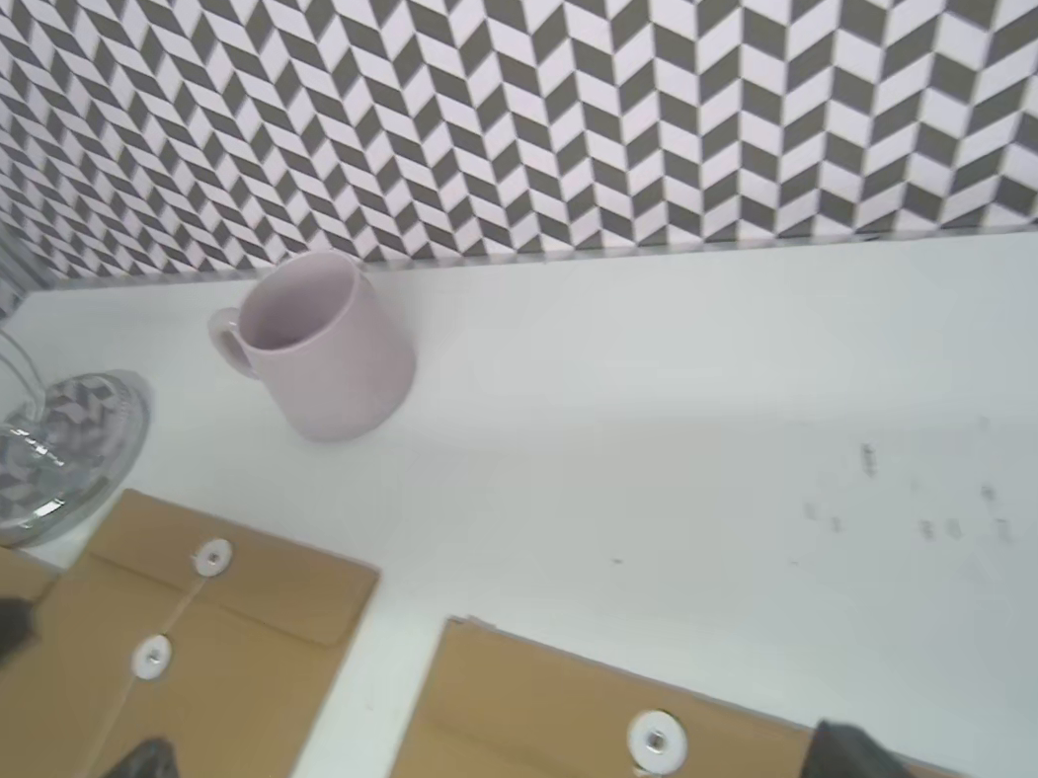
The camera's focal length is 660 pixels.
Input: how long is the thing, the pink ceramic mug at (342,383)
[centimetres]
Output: 12.8 cm.
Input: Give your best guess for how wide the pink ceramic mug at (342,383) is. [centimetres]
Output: 8.9 cm.
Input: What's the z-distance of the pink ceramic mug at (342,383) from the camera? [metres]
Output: 0.435 m.
